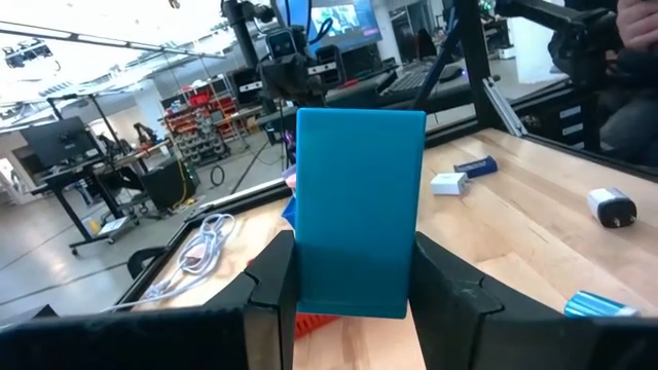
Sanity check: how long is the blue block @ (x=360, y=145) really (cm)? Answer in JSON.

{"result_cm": 5.7}

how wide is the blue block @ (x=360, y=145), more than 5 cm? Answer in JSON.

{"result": false}

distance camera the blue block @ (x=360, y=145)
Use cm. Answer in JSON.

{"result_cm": 8.8}

